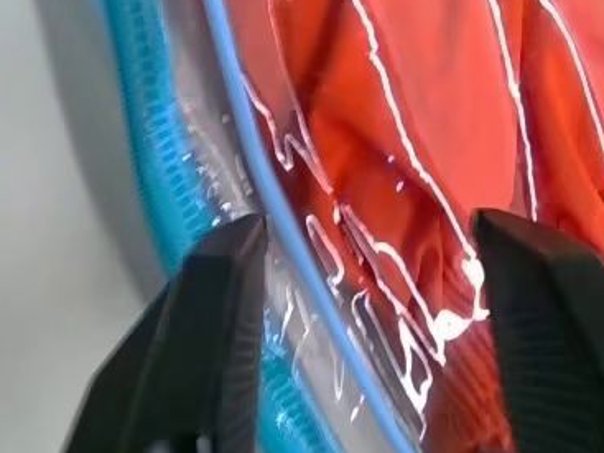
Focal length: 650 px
**Question:** Depth reading at the point at x=226, y=226? Report lengths in cm.
**Answer:** About 9.0 cm.

**Question:** I want to know how far the point at x=356, y=79 is from the camera. Report lengths in cm.
**Answer:** About 12.6 cm.

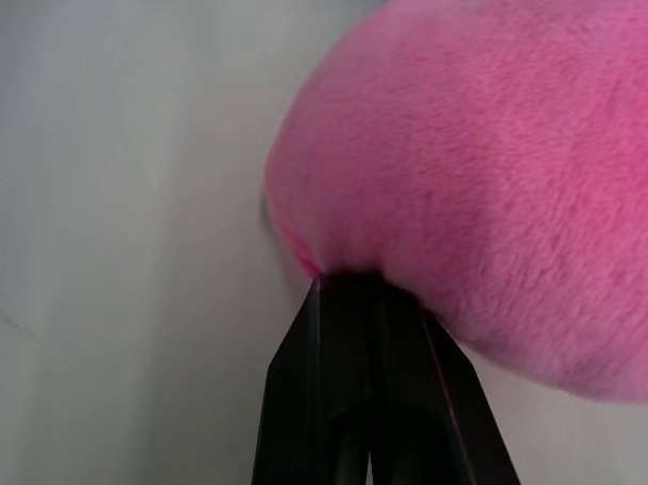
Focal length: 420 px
**Question:** Depth reading at the point at x=381, y=148? Report lengths in cm.
**Answer:** About 6.5 cm.

**Question:** I want to know how far the point at x=409, y=201 is from the camera. Report lengths in cm.
**Answer:** About 6.2 cm.

